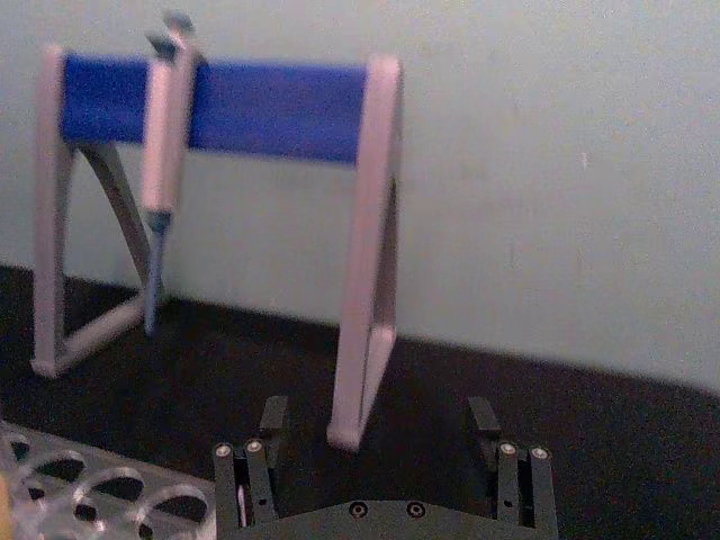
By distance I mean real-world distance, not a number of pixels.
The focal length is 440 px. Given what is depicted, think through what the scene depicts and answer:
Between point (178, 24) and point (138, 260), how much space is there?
0.904 feet

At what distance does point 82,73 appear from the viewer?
35.5 centimetres

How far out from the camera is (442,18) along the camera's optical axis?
376 millimetres

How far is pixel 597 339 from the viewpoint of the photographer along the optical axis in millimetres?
442

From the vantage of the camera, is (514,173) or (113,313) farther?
(113,313)

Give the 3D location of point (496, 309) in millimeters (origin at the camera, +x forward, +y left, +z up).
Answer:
(458, -144, -41)

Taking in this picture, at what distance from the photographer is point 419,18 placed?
0.379 metres

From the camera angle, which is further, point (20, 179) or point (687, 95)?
point (20, 179)

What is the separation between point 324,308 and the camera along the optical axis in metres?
0.514

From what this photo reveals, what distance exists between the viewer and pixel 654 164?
37.8 centimetres

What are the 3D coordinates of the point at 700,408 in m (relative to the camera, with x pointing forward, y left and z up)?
(0.397, -0.310, -0.125)

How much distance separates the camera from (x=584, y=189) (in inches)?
15.68

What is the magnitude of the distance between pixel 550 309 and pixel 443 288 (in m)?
0.108

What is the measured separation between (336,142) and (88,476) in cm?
24.3

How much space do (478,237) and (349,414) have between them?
0.216 m

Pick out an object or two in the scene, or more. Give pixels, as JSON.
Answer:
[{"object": "rack", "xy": [107, 500]}]

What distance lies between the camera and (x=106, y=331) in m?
0.451

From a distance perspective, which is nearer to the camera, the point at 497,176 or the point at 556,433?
the point at 556,433
